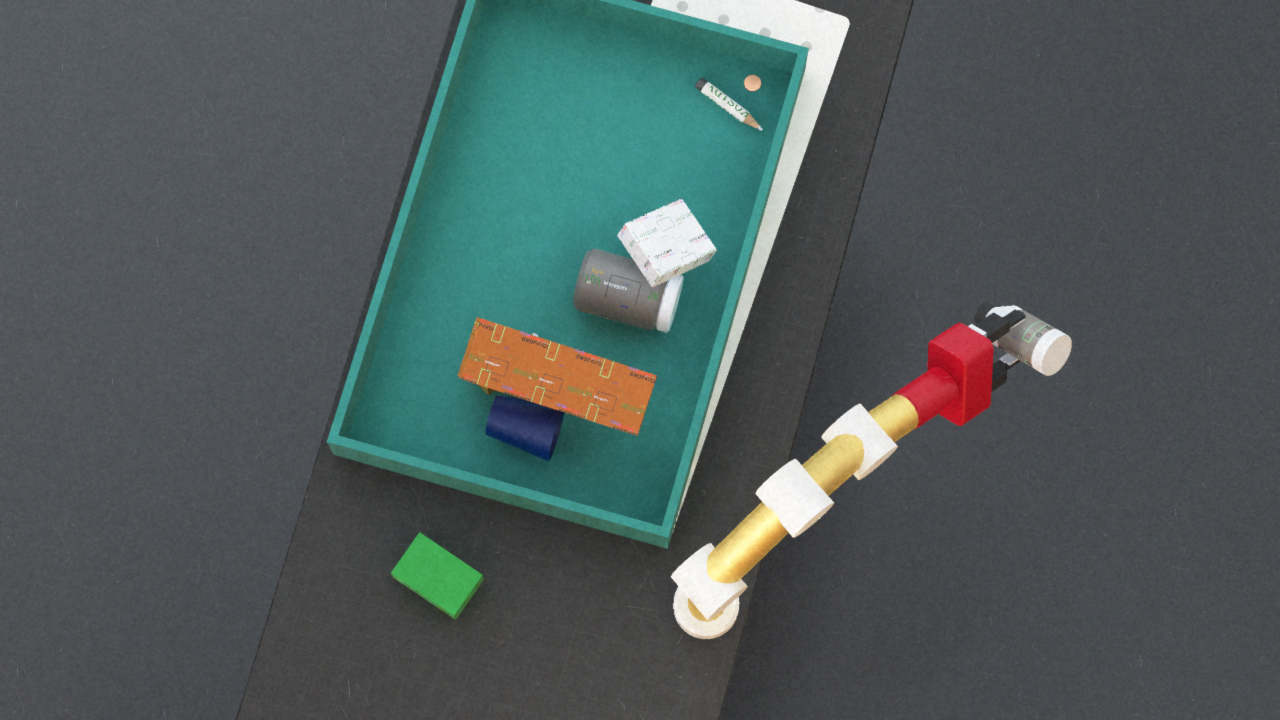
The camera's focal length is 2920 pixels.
Please compute the straight-line distance between the jar at pixel (624, 292) and the cup at pixel (525, 425).
Options: 0.11 m | 0.19 m
Answer:
0.19 m
Find the distance between the jar at pixel (624, 292) and the camera.
Options: 4.95 m | 3.33 m
Answer:
3.33 m
Camera-to-marker at pixel (726, 103) range?
Options: 5.66 m | 3.44 m
Answer:
3.44 m
By how much does the camera's distance to point (784, 543) exceed its distance to point (513, 574)?
Options: 0.65 m | 0.45 m
Answer:
0.65 m
How long would a straight line from the block at pixel (437, 576) to the marker at pixel (726, 103) be?
Options: 0.65 m | 0.43 m
Answer:
0.65 m
Range to the cup at pixel (525, 425)?
Options: 1.65 m | 0.82 m | 3.31 m | 6.64 m
Answer:
3.31 m
